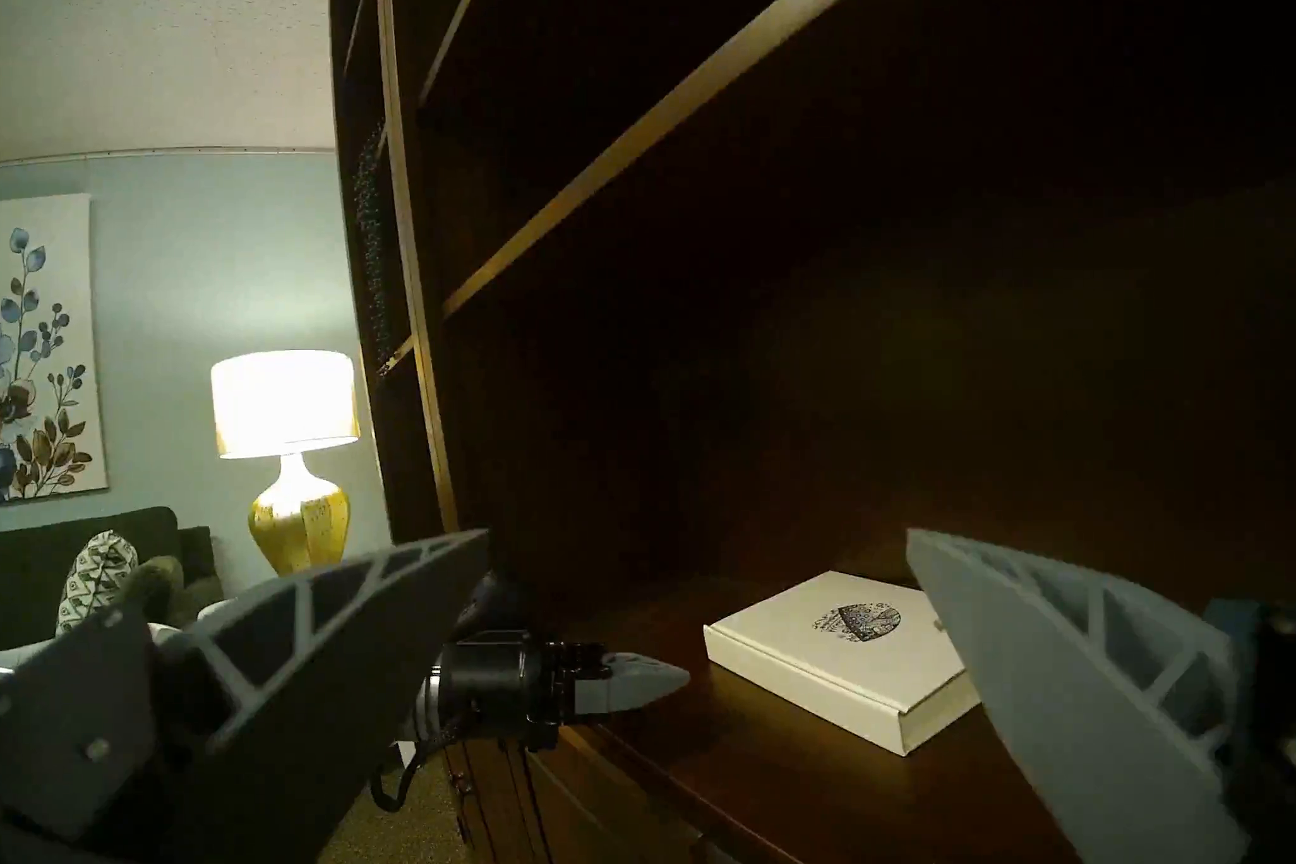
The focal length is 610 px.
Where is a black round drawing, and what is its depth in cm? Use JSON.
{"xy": [868, 621], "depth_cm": 50.1}
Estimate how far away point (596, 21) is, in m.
0.60
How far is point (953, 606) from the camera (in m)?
0.09
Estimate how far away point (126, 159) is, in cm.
231.2
